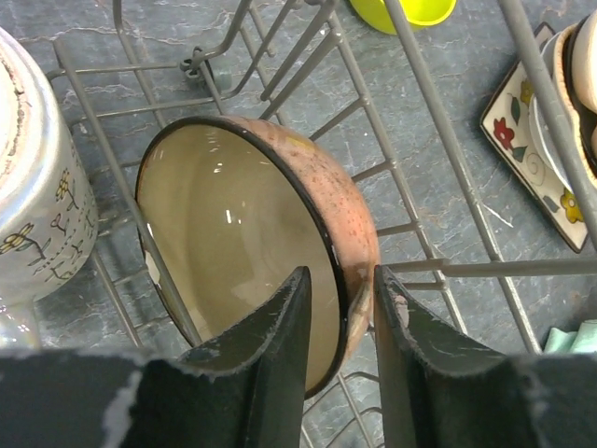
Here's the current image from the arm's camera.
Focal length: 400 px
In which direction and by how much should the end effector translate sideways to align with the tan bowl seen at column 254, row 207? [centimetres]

Approximately 4.5 centimetres to the left.

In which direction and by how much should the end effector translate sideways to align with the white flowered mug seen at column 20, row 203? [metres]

About 0.089 metres to the left, I think.

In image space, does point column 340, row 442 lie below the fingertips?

Yep.

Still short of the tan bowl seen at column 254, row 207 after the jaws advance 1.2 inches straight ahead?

Yep

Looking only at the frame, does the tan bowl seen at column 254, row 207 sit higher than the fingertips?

Yep.

